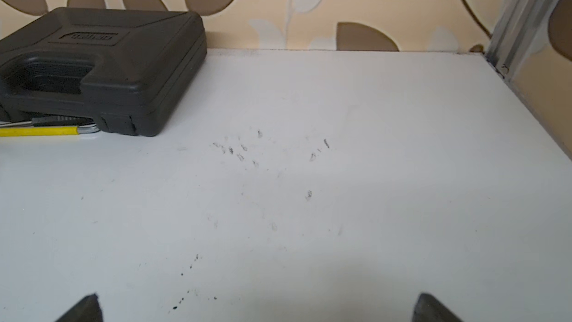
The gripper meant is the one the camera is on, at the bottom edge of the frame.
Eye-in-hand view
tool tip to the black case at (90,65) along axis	0.27 m
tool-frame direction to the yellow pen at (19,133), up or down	Down
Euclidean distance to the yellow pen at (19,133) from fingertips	0.36 m
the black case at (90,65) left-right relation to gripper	Left
